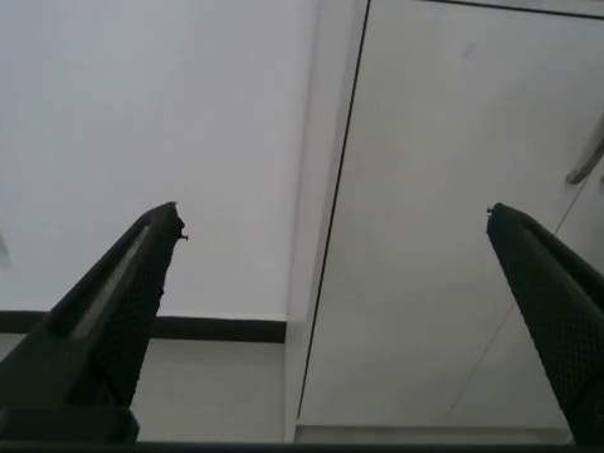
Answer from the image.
Depth check: is the spot at (193,40) in front of the spot at (349,293) from the camera's point of view? nope
what's the real distance the spot at (166,317) to the spot at (464,157)
I need it in inches. Digits only. 22.4
Check which of the spot at (361,84) and the spot at (464,157) is farther from the camera. spot at (464,157)
The spot at (458,292) — depth in inches? Digits only. 16.4
